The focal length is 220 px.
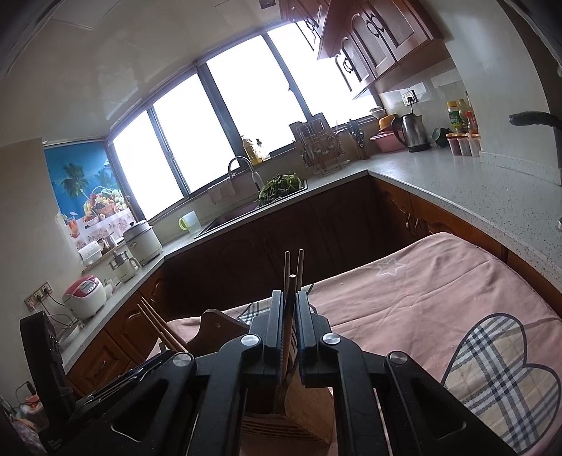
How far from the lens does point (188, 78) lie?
163.8 cm

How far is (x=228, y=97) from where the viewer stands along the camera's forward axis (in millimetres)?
1711

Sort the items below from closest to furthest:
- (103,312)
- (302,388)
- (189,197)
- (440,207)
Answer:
(302,388) < (440,207) < (103,312) < (189,197)

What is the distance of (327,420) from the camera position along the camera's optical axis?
0.166 metres

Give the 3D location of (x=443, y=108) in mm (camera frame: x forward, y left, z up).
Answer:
(813, -866, 662)

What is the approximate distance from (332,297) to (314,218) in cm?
84.3

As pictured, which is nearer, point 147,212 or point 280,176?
point 280,176

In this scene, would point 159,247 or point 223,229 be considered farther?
point 159,247

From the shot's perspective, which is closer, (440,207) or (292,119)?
(440,207)

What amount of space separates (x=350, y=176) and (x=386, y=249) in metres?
0.493

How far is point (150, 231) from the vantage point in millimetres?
1531

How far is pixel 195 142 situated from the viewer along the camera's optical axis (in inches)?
73.69

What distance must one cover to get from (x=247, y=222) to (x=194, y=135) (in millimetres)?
1211

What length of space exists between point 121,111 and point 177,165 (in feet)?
3.167

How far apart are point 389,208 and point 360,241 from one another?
1.058ft

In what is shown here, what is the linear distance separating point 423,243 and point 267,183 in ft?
4.042

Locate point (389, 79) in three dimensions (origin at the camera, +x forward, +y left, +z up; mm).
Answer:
(972, -632, 900)

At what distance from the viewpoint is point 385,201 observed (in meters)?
0.975

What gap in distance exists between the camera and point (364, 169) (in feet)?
3.643

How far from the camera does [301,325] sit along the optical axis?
89 mm

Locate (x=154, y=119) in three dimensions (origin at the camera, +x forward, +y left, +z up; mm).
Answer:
(1772, 1291, 1124)

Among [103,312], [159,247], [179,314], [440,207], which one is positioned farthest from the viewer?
[159,247]

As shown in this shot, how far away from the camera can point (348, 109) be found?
1.631 metres
